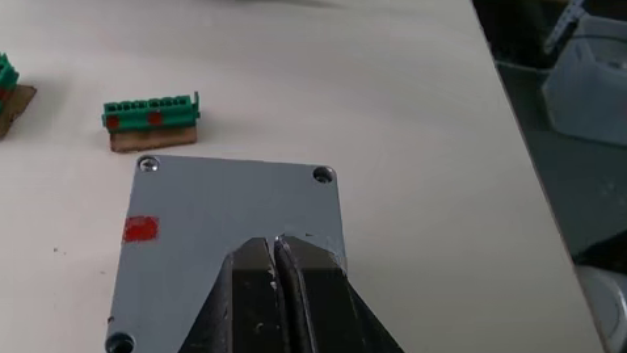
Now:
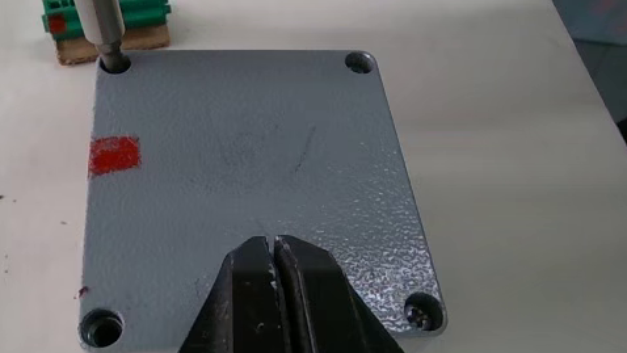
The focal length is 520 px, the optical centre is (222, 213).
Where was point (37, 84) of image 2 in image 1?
[92, 166]
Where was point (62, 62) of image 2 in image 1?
[113, 149]
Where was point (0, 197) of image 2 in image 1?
[55, 250]
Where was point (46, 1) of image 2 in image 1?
[106, 105]
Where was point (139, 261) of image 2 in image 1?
[148, 298]
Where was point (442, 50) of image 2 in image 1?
[418, 159]
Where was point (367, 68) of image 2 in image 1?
[330, 179]
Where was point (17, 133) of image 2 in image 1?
[74, 202]
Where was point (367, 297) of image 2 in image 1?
hidden
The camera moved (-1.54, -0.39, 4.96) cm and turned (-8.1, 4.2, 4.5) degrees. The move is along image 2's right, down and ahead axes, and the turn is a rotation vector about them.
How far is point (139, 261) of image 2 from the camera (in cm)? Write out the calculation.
Same point in image 1: (148, 298)
Lens distortion: small
With the camera's turn undone = (148, 298) rotated by (8.1, -4.2, -4.5) degrees = (114, 231)
Disparity in y = 231 - 261 = -30 px
Pixels from centre = 231 - 213 = 18 px
Depth = (focal length * move down - pixels from centre * move ahead) / disparity = (520 * (-0.39) - 18 * 4.96) / (-30) = (-202.8 - 89.28) / (-30) = -292.08 / (-30) = 9.7 cm
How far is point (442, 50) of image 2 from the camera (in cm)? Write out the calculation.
Same point in image 1: (418, 159)
Lens distortion: small
With the camera's turn undone = (418, 159) rotated by (8.1, -4.2, -4.5) degrees = (372, 71)
Disparity in x = 372 - 442 = -70 px
Pixels from centre = 372 - 222 = 150 px
Depth = (focal length * move right - pixels from centre * move ahead) / disparity = (520 * (-1.54) - 150 * 4.96) / (-70) = (-800.8 - 744) / (-70) = -1544.8 / (-70) = 22.1 cm
